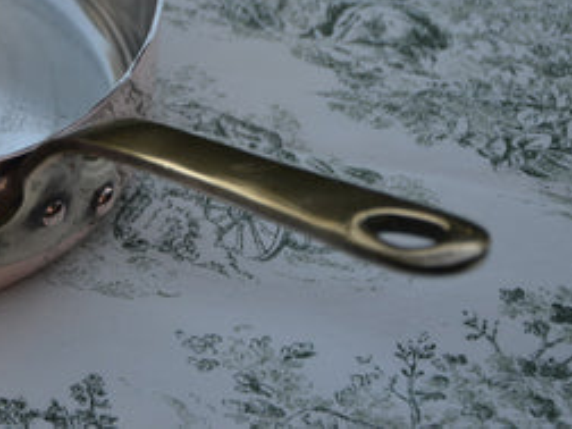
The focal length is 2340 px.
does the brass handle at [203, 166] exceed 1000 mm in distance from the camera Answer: nope
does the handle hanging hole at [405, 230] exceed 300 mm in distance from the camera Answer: yep
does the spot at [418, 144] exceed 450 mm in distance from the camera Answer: yep
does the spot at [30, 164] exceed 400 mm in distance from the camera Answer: yep
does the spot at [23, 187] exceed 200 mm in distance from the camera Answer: yep
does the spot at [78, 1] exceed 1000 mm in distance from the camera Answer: nope
